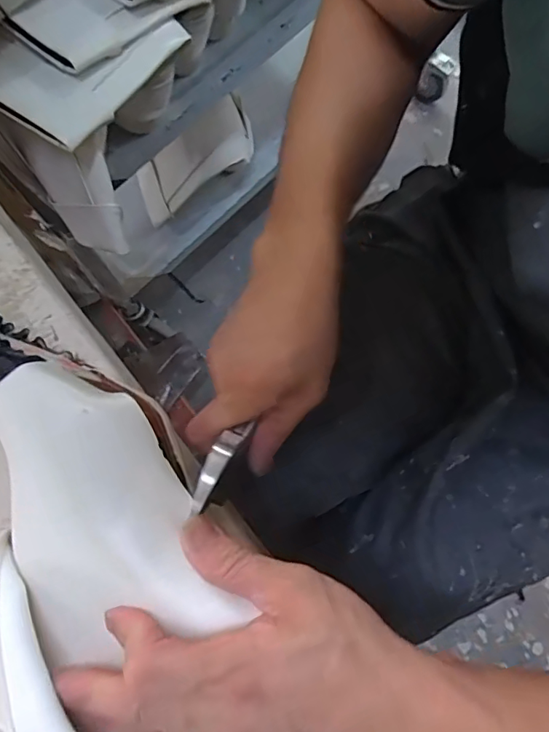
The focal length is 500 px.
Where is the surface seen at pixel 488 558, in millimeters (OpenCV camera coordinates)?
(156, 140, 366)

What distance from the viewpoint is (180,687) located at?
20.2 cm

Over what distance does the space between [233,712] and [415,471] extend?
232 millimetres

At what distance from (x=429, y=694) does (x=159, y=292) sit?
94.5 cm

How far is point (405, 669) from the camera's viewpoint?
0.691 feet

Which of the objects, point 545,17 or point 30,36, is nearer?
point 545,17

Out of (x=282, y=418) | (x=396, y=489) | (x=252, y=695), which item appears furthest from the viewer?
(x=396, y=489)

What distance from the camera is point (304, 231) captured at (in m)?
0.294

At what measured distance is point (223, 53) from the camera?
0.659 m

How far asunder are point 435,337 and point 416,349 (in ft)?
0.059

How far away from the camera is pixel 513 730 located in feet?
0.649

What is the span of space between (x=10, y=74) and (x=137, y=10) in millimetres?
121

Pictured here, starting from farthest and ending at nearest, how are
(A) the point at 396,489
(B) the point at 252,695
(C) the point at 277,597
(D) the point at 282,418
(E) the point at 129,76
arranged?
(E) the point at 129,76, (A) the point at 396,489, (D) the point at 282,418, (C) the point at 277,597, (B) the point at 252,695

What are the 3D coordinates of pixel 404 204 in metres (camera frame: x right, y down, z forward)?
(0.119, -0.148, 0.461)

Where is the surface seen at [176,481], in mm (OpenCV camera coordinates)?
(-49, 57, 251)

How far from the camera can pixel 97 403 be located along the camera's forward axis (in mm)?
244

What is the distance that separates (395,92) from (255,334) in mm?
190

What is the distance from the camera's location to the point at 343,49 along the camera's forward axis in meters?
0.310

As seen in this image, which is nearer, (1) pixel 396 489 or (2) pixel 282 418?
(2) pixel 282 418

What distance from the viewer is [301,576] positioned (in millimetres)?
227

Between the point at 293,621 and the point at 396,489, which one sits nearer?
the point at 293,621

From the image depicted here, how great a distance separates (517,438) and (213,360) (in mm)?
255

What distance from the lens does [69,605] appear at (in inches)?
9.42
